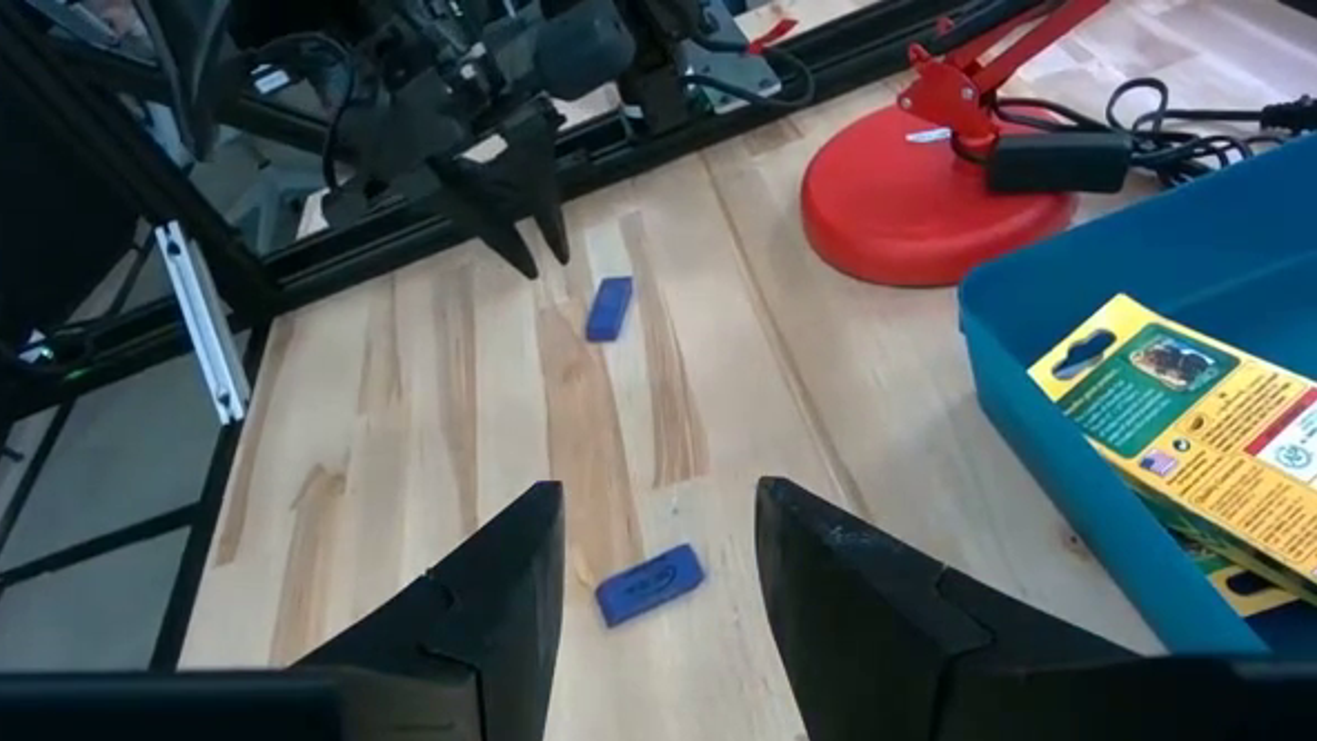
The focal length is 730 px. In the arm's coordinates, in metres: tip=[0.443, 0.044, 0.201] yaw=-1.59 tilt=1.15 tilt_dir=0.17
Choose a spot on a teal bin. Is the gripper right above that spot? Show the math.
Teal bin: at (1209, 252)
Going straight down, the gripper lands: below the picture
Error right in the picture ~ 0.197 m
Error up in the picture ~ 0.200 m
Picture right, in the arm's axes = (cos(yaw), sin(yaw)) = (cos(-1.59), sin(-1.59)) = (-0.019, -1.000)
Picture up, in the arm's axes = (-sin(yaw), cos(yaw)) = (1.000, -0.019)
Move = error right * picture right + error up * picture up = 0.197 * (-0.019, -1.000) + 0.200 * (1.000, -0.019) = (0.196, -0.201) m
Target = tip + move = (0.443, 0.044) + (0.196, -0.201) = (0.639, -0.157) m
Length of the move = sqrt(0.196**2 + (-0.201)**2) = 0.281 m
Lined up (within 0.02 m)? 0.281 >= 0.02, so no
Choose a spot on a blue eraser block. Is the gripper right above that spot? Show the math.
Blue eraser block: at (664, 577)
Going straight down, the gripper lands: below the picture
Error right in the picture ~ -0.062 m
Error up in the picture ~ 0.106 m
Picture right, in the arm's axes = (cos(yaw), sin(yaw)) = (cos(-1.59), sin(-1.59)) = (-0.019, -1.000)
Picture up, in the arm's axes = (-sin(yaw), cos(yaw)) = (1.000, -0.019)
Move = error right * picture right + error up * picture up = -0.062 * (-0.019, -1.000) + 0.106 * (1.000, -0.019) = (0.107, 0.060) m
Target = tip + move = (0.443, 0.044) + (0.107, 0.060) = (0.550, 0.104) m
Length of the move = sqrt(0.107**2 + 0.060**2) = 0.123 m
Lined up (within 0.02 m)? 0.123 >= 0.02, so no
